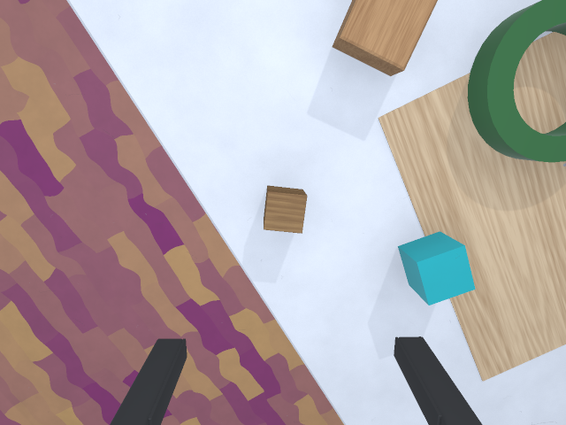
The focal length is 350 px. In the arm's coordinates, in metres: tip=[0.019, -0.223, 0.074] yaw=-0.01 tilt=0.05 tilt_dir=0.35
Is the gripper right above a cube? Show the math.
Cube: pixel (285, 209)
Where the gripper would land: (276, 243)
Gap right in the image ~ 0.005 m
Gap up in the image ~ 0.034 m
Image right, in the arm's axes = (cos(yaw), sin(yaw)) = (cos(-0.01), sin(-0.01)) = (1.000, -0.010)
Image up, in the arm's axes = (-sin(yaw), cos(yaw)) = (0.010, 1.000)
Move = gap right * image right + gap up * image up = 0.005 * (1.000, -0.010) + 0.034 * (0.010, 1.000) = (0.005, 0.034) m
Goal = tip + move = (0.019, -0.223) + (0.005, 0.034) = (0.024, -0.189) m
Distance to move = sqrt(0.005**2 + 0.034**2) = 0.034 m
Lined up (within 0.02 m)? 0.034 >= 0.02, so no
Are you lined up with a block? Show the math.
Block: pixel (437, 267)
Where the gripper would land: (276, 243)
Gap right in the image ~ 0.117 m
Gap up in the image ~ -0.009 m
Image right, in the arm's axes = (cos(yaw), sin(yaw)) = (cos(-0.01), sin(-0.01)) = (1.000, -0.010)
Image up, in the arm's axes = (-sin(yaw), cos(yaw)) = (0.010, 1.000)
Move = gap right * image right + gap up * image up = 0.117 * (1.000, -0.010) + (-0.009) * (0.010, 1.000) = (0.117, -0.010) m
Goal = tip + move = (0.019, -0.223) + (0.117, -0.010) = (0.136, -0.233) m
Distance to move = sqrt(0.117**2 + (-0.010)**2) = 0.117 m
Lined up (within 0.02 m)? 0.117 >= 0.02, so no
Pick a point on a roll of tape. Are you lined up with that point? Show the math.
Roll of tape: pixel (498, 85)
Where the gripper would land: (276, 243)
Gap right in the image ~ 0.154 m
Gap up in the image ~ 0.121 m
Image right, in the arm's axes = (cos(yaw), sin(yaw)) = (cos(-0.01), sin(-0.01)) = (1.000, -0.010)
Image up, in the arm's axes = (-sin(yaw), cos(yaw)) = (0.010, 1.000)
Move = gap right * image right + gap up * image up = 0.154 * (1.000, -0.010) + 0.121 * (0.010, 1.000) = (0.155, 0.119) m
Goal = tip + move = (0.019, -0.223) + (0.155, 0.119) = (0.174, -0.104) m
Distance to move = sqrt(0.155**2 + 0.119**2) = 0.195 m
Lined up (within 0.02 m)? 0.195 >= 0.02, so no
